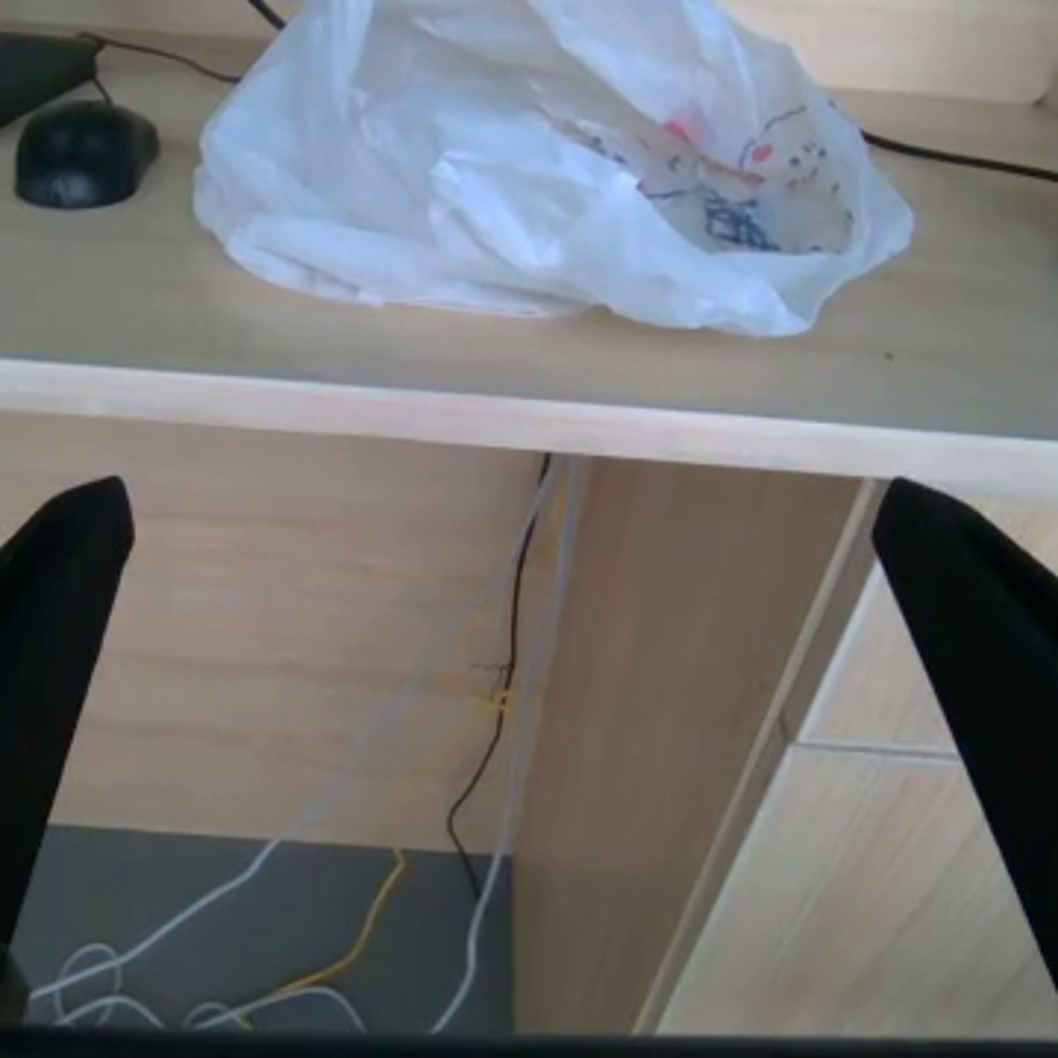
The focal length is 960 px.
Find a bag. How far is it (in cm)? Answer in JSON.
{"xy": [489, 157], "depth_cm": 28.1}
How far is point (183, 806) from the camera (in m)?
1.15
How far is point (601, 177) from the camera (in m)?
0.28
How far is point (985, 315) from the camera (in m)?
0.37
